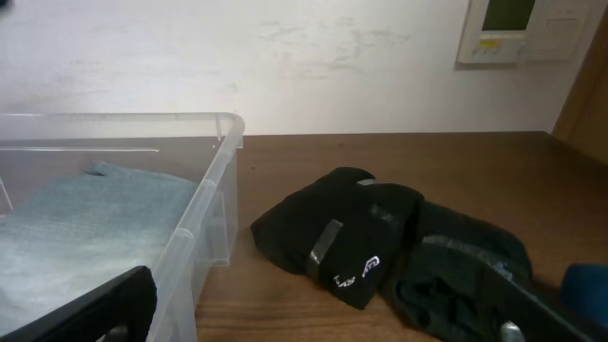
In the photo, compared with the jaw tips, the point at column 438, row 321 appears lower.
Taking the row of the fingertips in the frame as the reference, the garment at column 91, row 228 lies above it.
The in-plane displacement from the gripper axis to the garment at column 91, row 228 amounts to 20 cm left and 10 cm down.
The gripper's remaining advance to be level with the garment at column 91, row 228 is 16 cm.
